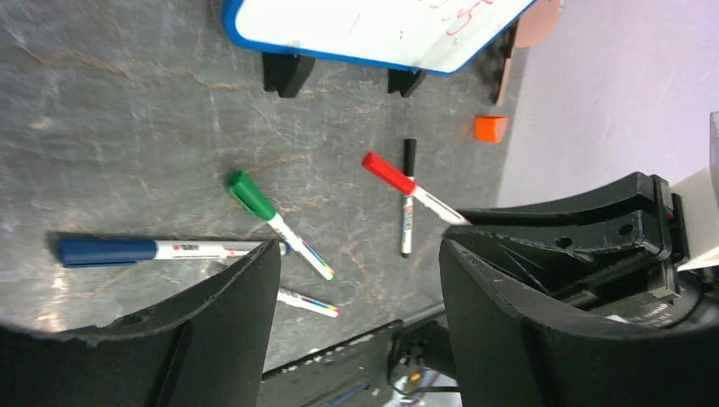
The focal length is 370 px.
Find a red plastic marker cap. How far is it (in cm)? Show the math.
Pixel: (376, 164)
Endpoints: (364, 156), (413, 190)
Size in the image = sqrt((413 - 364)**2 + (190 - 156)**2) = 60 px
Real size ~ 4.1 cm
Depth = focal length * real size / size in the image = 370 * 4.1 / 60 = 25.3 cm
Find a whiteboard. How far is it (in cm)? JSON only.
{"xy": [426, 34], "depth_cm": 29.8}
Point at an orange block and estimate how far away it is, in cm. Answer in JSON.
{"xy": [490, 125], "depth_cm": 55.0}
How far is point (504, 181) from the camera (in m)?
0.789
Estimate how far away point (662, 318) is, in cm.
21.5
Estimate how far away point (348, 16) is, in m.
0.225
